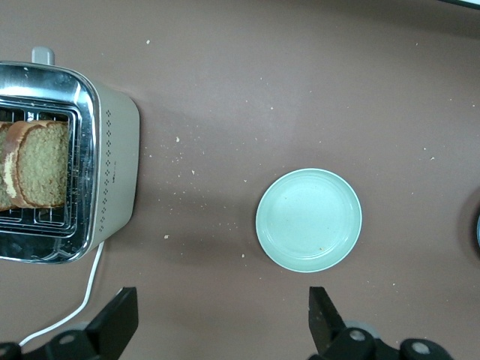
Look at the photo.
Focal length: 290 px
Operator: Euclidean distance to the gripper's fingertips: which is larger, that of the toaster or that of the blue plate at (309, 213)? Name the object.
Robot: blue plate
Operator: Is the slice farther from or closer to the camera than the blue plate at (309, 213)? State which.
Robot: closer
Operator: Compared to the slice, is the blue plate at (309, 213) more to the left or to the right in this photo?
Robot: right
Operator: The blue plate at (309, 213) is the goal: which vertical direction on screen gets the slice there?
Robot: down
